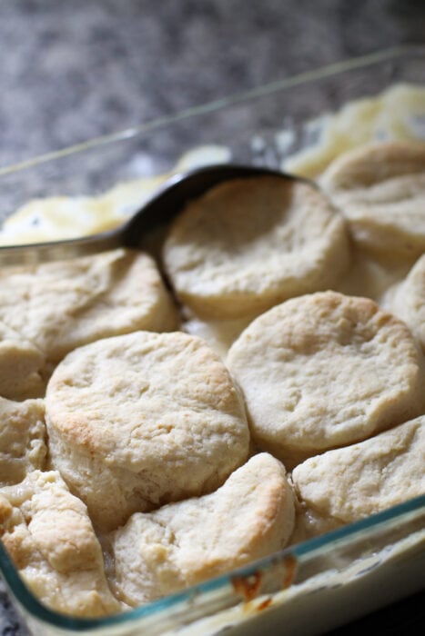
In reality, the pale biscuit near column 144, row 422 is 6.4 cm wide.
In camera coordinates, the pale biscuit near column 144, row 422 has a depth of 42.6 cm.
